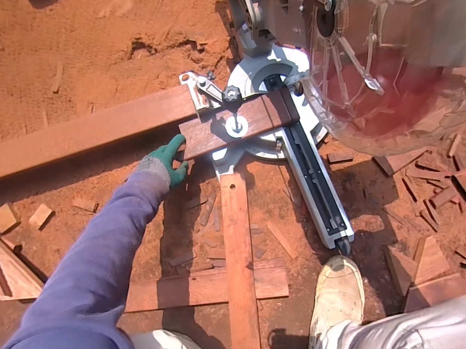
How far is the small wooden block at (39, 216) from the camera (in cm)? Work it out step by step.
Edge pixels: (47, 206), (32, 226)
Actual size ≈ 7.2 cm
Size in the image = √((47 - 32)² + (226 - 206)²) = 25 px
Focal length ≈ 230 px
Depth = focal length · actual size / size in the image = 230 · 7.2 / 25 = 66.2 cm
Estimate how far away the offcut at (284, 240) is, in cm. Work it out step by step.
Edge pixels: (268, 221), (296, 257)
Actual size ≈ 12.0 cm
Size in the image = √((296 - 268)² + (257 - 221)²) = 46 px
Depth = focal length · actual size / size in the image = 230 · 12.0 / 46 = 60.0 cm
